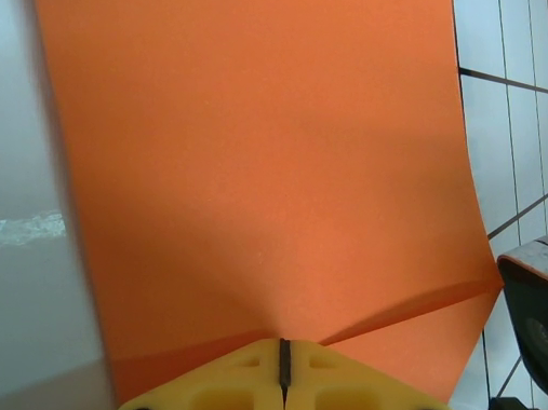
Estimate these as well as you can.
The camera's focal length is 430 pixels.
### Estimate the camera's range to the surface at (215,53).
10.4 cm.

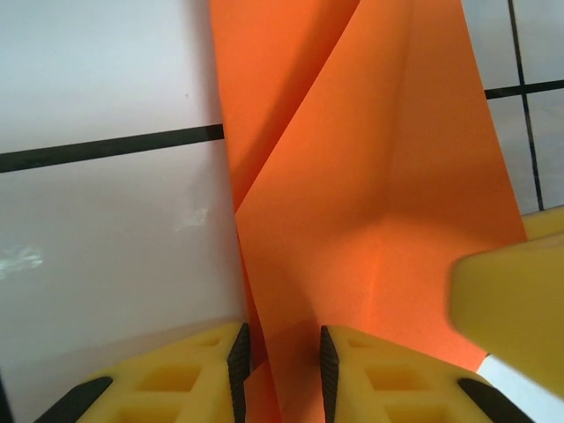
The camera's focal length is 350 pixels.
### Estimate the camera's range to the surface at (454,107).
12.8 cm.

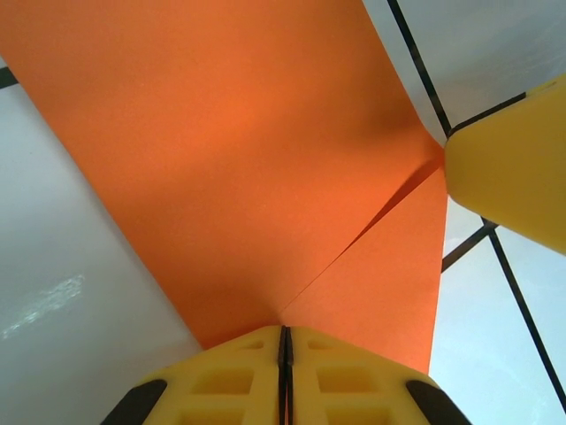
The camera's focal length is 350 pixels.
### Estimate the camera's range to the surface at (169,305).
8.5 cm.

